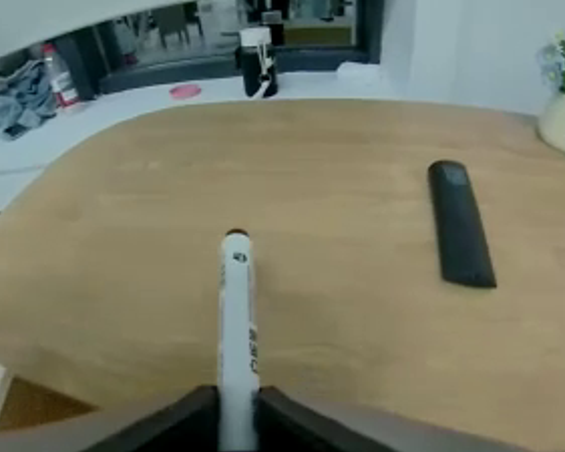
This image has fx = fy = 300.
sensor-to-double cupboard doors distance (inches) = No double cupboard doors in this image.
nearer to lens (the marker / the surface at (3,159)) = marker
